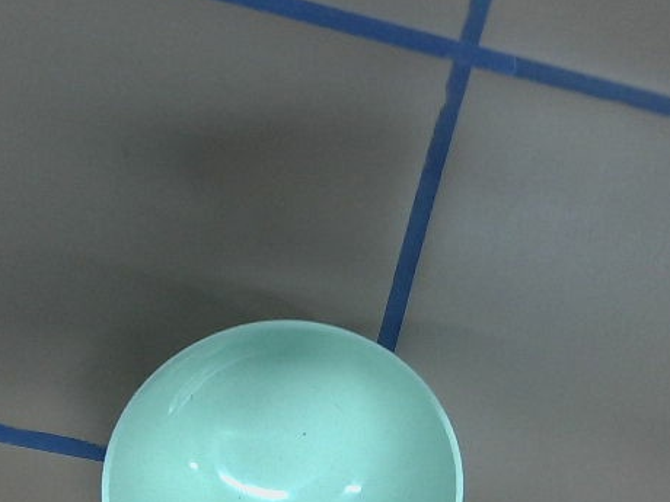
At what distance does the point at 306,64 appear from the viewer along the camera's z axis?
0.322 metres

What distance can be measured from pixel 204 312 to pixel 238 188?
6.4cm

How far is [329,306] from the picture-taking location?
1.124 feet

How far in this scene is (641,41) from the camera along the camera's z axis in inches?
13.08

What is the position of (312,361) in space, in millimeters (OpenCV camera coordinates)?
(-11, 53, 327)

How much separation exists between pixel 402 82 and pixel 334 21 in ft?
0.139

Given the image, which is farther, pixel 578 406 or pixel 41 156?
pixel 578 406

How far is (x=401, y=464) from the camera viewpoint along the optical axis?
320 millimetres

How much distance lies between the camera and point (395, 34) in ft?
1.063

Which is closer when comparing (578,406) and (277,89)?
(277,89)

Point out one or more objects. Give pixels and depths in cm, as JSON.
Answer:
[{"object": "green bowl", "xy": [286, 485], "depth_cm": 33.6}]

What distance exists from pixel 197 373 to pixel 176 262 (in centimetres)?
5.5

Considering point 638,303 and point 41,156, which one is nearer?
point 41,156

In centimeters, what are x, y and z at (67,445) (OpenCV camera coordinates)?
(-13.6, 9.9, 33.6)

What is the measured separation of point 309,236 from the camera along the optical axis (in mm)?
335

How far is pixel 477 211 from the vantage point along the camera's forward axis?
34.0 centimetres

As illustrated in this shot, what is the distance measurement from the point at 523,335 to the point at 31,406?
0.252 meters

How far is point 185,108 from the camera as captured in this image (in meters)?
0.320
